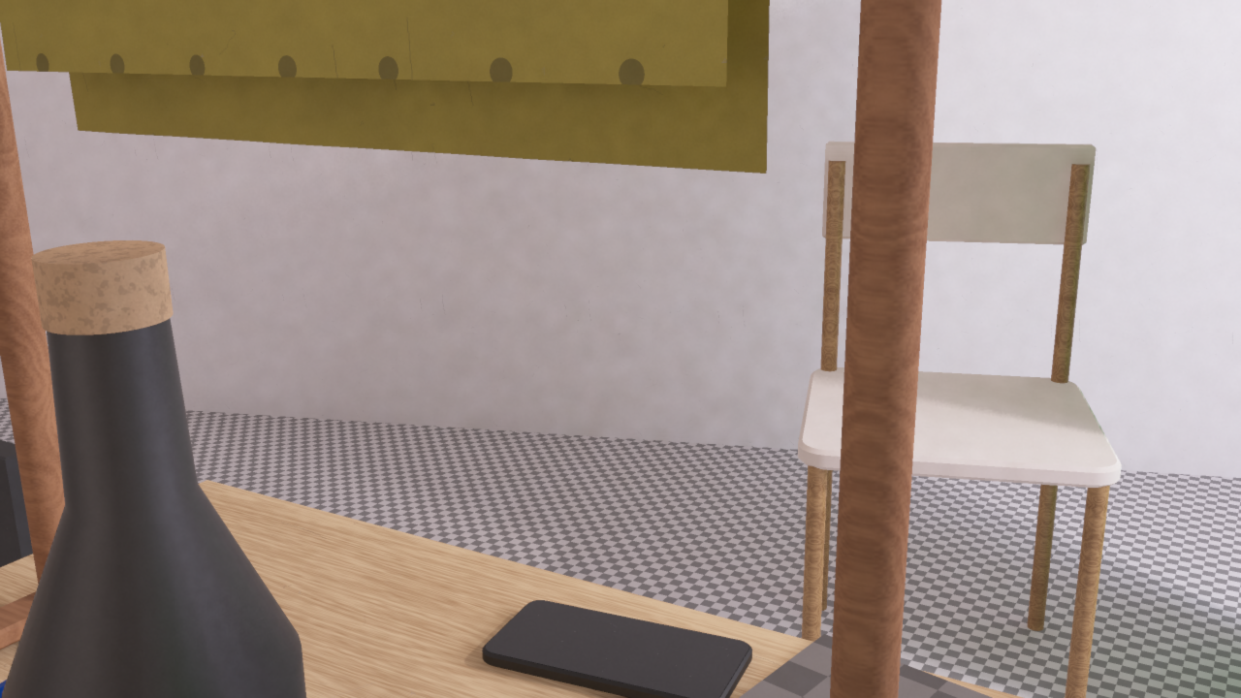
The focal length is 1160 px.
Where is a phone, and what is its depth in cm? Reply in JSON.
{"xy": [618, 653], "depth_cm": 65.4}
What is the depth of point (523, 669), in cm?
64.8
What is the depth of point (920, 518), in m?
2.505
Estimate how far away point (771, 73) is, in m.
2.672
